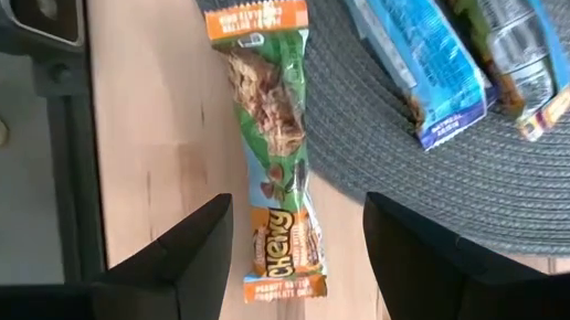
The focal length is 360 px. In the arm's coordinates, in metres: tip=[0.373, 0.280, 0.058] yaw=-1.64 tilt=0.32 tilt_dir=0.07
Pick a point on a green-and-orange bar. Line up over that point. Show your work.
Green-and-orange bar: pixel (272, 156)
Going straight down, the gripper lands at: (293, 183)
Error right in the image ≈ -0.009 m
Error up in the image ≈ 0.012 m
Image right, in the arm's axes = (cos(yaw), sin(yaw)) = (cos(-1.64), sin(-1.64)) = (-0.069, -0.998)
Image up, in the arm's axes = (-sin(yaw), cos(yaw)) = (0.998, -0.069)
Move = error right × image right + error up × image up = -0.009 × (-0.069, -0.998) + 0.012 × (0.998, -0.069) = (0.013, 0.008) m
Target = tip + move = (0.373, 0.280) + (0.013, 0.008) = (0.386, 0.288) m
Length of the move = √(0.013² + 0.008²) = 0.015 m
Lined up before the move (within 0.02 m)? 0.015 < 0.02, so yes
